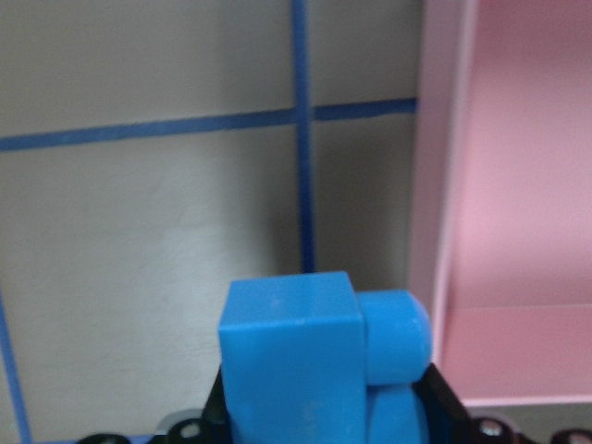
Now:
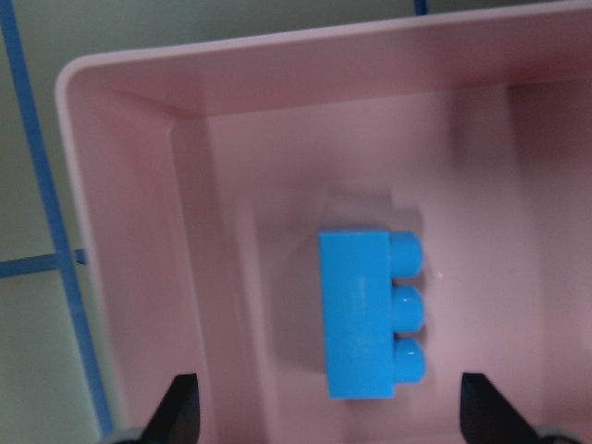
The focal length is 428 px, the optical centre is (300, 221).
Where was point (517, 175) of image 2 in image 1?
out of view
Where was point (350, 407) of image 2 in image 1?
hidden
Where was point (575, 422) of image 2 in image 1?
out of view
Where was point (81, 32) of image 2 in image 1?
out of view
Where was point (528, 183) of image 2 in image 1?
out of view
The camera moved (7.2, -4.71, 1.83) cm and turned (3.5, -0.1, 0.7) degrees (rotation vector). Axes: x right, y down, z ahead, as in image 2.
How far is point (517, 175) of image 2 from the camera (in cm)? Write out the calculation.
Match in image 1: out of view, so can't triangulate
Depth ≈ 27.0 cm
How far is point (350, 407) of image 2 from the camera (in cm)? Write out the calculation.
Match in image 1: hidden, so can't triangulate
Depth ≈ 29.6 cm
